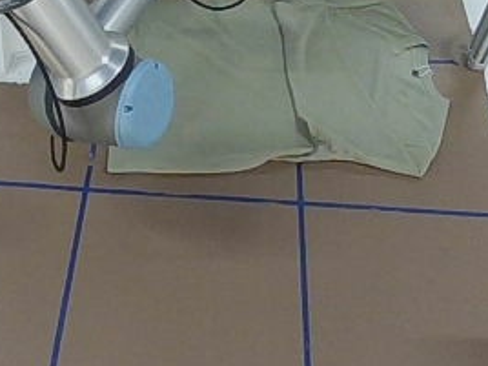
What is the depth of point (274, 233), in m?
1.201
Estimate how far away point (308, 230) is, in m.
1.207
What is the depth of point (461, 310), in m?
1.115
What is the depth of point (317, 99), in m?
1.385
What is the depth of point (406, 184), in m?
1.265
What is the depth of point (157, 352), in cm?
106.5
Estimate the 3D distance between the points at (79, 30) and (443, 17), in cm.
108.8
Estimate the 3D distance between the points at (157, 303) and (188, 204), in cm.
20.9
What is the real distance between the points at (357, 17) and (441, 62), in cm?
21.6
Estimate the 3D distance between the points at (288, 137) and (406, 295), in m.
0.387
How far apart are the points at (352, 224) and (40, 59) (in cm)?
67.6
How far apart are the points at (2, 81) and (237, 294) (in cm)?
67.7
